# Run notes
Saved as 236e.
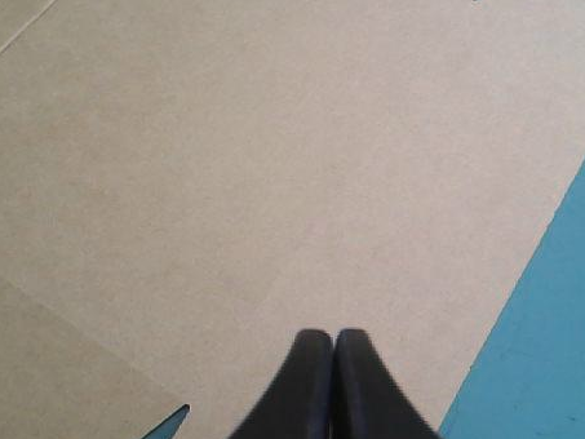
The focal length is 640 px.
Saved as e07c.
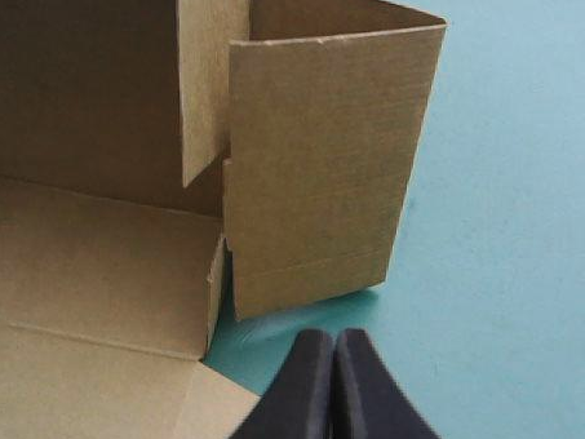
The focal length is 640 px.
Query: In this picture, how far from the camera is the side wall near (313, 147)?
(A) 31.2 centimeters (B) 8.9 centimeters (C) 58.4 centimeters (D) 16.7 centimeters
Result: A
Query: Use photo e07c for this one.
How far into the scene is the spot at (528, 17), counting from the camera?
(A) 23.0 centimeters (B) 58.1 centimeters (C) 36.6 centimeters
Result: B
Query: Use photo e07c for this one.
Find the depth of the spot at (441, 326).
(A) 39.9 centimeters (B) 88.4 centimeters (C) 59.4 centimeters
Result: A
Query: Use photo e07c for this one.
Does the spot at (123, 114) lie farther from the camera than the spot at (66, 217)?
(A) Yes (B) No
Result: B
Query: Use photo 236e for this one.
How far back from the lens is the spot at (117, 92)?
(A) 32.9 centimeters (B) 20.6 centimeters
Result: A
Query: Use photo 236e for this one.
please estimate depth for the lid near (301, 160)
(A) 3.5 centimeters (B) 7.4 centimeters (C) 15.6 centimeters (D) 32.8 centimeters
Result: D
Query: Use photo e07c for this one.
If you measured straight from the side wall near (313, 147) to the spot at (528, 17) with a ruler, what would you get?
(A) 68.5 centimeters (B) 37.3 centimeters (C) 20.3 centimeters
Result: B
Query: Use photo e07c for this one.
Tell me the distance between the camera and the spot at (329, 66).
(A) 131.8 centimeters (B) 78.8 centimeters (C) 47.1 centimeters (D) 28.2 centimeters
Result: D
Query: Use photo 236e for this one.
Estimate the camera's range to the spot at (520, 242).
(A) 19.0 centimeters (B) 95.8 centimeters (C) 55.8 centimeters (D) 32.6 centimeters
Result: D
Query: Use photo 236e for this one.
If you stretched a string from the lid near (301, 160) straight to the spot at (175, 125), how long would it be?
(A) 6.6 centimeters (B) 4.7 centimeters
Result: A
